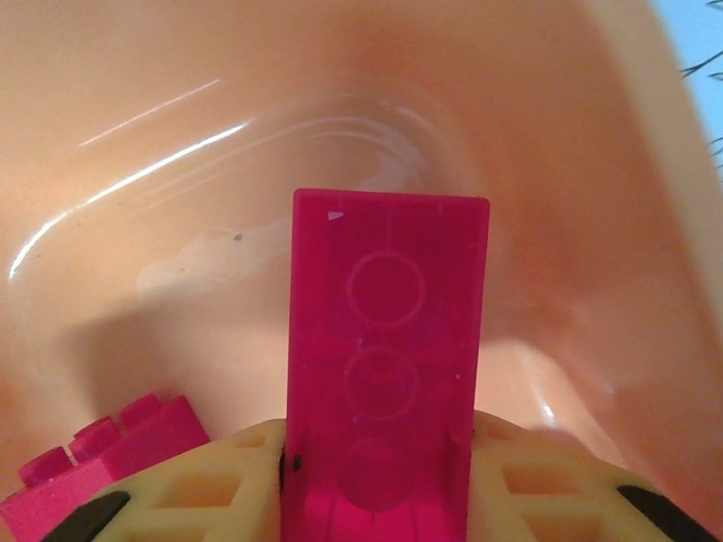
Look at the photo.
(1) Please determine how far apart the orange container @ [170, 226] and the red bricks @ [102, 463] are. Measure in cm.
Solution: 5.7 cm
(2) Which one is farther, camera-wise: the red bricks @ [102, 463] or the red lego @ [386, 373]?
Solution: The red bricks
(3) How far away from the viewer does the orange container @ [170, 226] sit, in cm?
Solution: 11.5 cm
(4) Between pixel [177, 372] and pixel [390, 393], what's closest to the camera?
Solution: Pixel [390, 393]
